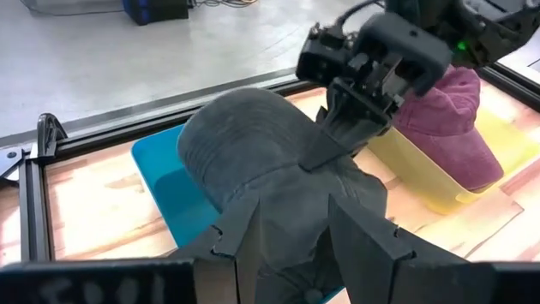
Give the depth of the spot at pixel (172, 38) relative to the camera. about 2.14 meters
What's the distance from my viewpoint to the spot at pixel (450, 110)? about 0.35 meters
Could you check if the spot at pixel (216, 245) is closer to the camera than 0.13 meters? yes
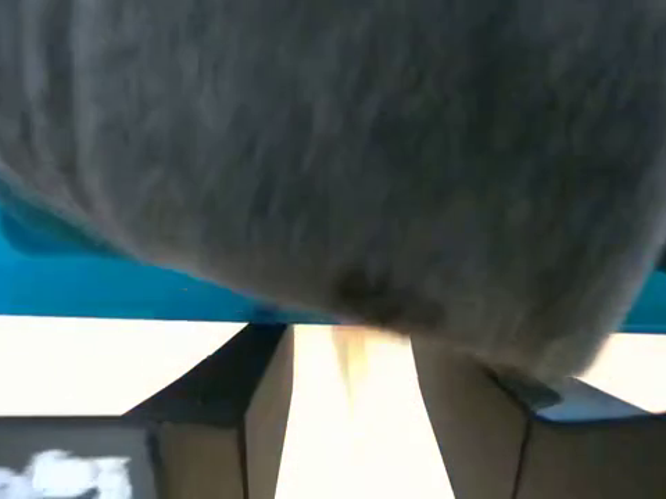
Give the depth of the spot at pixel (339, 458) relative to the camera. about 0.15 meters
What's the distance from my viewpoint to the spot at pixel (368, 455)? about 0.15 meters
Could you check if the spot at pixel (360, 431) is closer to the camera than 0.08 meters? no
